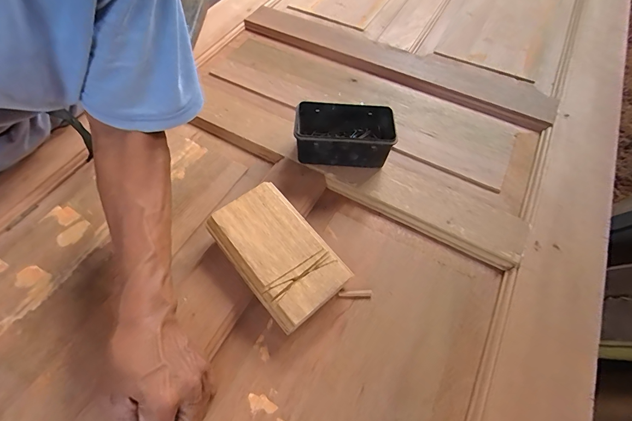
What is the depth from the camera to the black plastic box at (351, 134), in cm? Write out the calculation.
Edge pixels: (293, 132), (396, 138)
True span parallel to the image plane ≈ 15.4 cm
Span in the image = √((396 - 293)² + (138 - 132)²) = 103 px
Focal length ≈ 350 px
Depth = focal length · true span / span in the image = 350 · 15.4 / 103 = 52.3 cm
